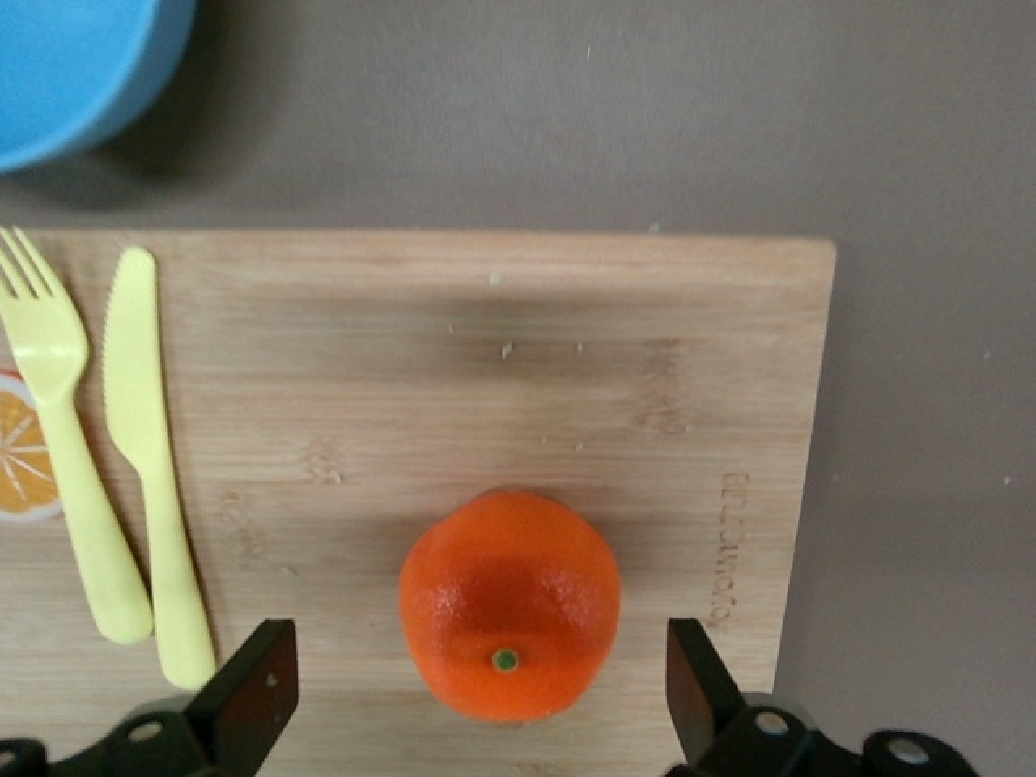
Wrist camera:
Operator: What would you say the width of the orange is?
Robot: approx. 7.3 cm
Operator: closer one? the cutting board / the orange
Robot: the orange
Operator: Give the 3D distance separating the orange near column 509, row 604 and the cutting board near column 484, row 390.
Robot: approx. 7.4 cm
